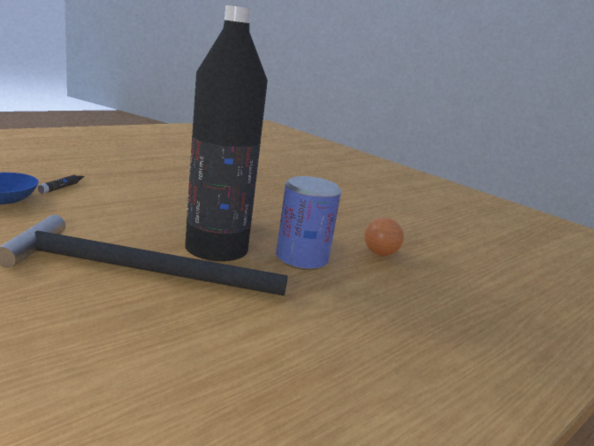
the can at column 308, row 222 distance from the hammer at column 133, row 258: 221mm
straight-line distance the bottle at column 225, row 142 to the ball at column 384, row 236: 266mm
point column 200, row 73 distance to camera: 594mm
the bottle at column 225, row 142 depth value: 606mm
